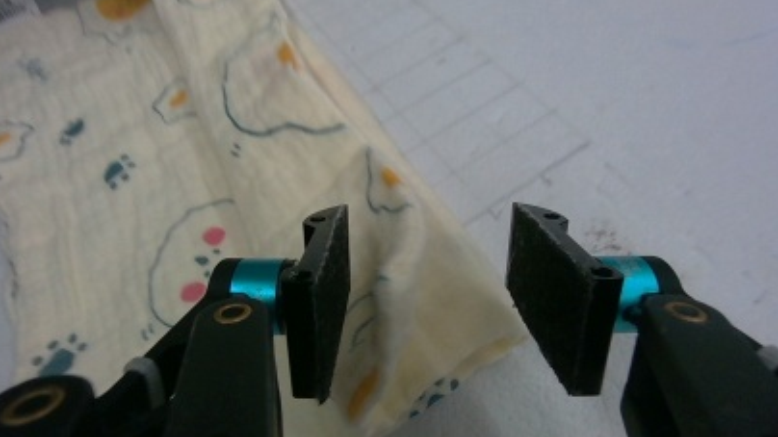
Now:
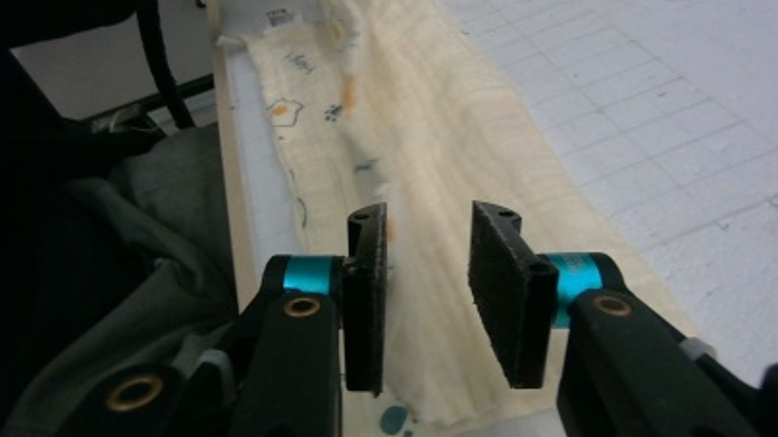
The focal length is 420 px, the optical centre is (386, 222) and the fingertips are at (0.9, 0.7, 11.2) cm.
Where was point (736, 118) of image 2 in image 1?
[513, 81]
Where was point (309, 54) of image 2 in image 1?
[45, 57]
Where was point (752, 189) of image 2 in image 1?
[525, 164]
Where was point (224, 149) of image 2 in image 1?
out of view
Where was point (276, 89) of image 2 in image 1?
out of view
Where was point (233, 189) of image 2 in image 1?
out of view
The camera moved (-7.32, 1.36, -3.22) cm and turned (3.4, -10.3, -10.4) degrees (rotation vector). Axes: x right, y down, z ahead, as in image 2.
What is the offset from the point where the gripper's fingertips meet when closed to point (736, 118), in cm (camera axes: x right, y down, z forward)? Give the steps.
Same point in image 1: (513, 81)
Lens distortion: small
Corrected for the turn = (513, 81) rotated by (-3.4, 10.3, 10.4) degrees = (621, 132)
Disparity in x = 621 - 736 = -115 px
Pixels from centre = 621 - 386 = 235 px
Depth = (focal length * move right - pixels from centre * move ahead) / disparity = (420 * (-7.32) - 235 * (-3.22)) / (-115) = (-3074.4 - (-756.7)) / (-115) = -2317.7 / (-115) = 20.2 cm
Right of the camera ≈ 17.0 cm
Down from the camera ≈ -5.1 cm
Offset = (right, down, depth) - fingertips = (17.0, -5.1, 20.2) - (0.9, 0.7, 11.2) = (16.1, -5.8, 9.0) cm
If I closed now, would that point be between the fingertips? no
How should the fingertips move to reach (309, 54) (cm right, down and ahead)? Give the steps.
Same point in image 1: (45, 57)
Lens distortion: small
Corrected for the turn = (45, 57) rotated by (-3.4, 10.3, 10.4) degrees = (188, 56)
Disparity in x = 188 - 309 = -121 px
Pixels from centre = 188 - 386 = -198 px
Depth = (focal length * move right - pixels from centre * move ahead) / disparity = (420 * (-7.32) - (-198) * (-3.22)) / (-121) = (-3074.4 - 637.56) / (-121) = -3711.96 / (-121) = 30.7 cm
Right of the camera = (x - centre x) * depth / focal length = (309 - 386) * 30.7 / 420 = -5.6 cm
Down from the camera = (y - centre y) * depth / focal length = (54 - 222) * 30.7 / 420 = -12.3 cm
Offset = (right, down, depth) - fingertips = (-5.6, -12.3, 30.7) - (0.9, 0.7, 11.2) = (-6.5, -13.0, 19.5) cm
If I closed now, would that point be between the fingertips? no
